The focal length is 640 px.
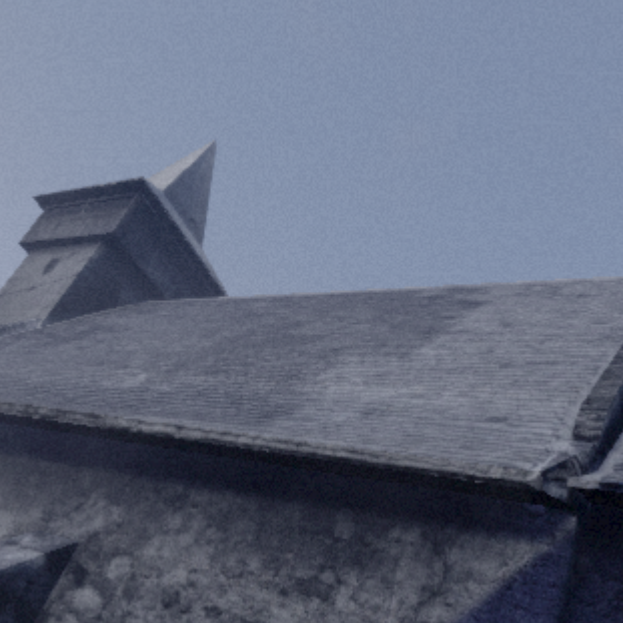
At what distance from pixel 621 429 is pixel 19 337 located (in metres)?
12.3

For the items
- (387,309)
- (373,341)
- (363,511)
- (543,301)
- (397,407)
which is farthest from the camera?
(387,309)

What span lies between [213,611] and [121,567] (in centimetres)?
120

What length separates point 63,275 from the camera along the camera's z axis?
1631 cm

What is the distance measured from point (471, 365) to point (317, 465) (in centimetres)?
260

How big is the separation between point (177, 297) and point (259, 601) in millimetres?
14087

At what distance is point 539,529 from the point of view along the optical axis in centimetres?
404

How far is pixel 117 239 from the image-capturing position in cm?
1646

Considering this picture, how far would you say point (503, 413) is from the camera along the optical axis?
5.34 m

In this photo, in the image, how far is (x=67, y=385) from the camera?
8631mm

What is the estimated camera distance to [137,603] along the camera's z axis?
505cm

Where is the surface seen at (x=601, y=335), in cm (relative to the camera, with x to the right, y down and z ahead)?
(328, 31, 732)

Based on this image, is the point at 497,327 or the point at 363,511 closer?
the point at 363,511

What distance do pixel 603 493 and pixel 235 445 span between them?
2.82 metres

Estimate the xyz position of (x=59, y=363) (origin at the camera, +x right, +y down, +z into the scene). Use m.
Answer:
(-4.03, 0.88, 10.28)

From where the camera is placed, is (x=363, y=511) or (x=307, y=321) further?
(x=307, y=321)

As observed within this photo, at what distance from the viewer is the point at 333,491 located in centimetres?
499

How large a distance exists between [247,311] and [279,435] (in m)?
7.82

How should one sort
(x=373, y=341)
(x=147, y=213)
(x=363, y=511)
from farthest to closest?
(x=147, y=213)
(x=373, y=341)
(x=363, y=511)

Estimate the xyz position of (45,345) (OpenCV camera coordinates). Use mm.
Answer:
(-5045, 705, 12263)

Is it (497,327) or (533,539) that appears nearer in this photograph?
(533,539)

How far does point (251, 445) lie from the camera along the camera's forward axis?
5.15m

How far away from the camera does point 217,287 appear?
19.0 m
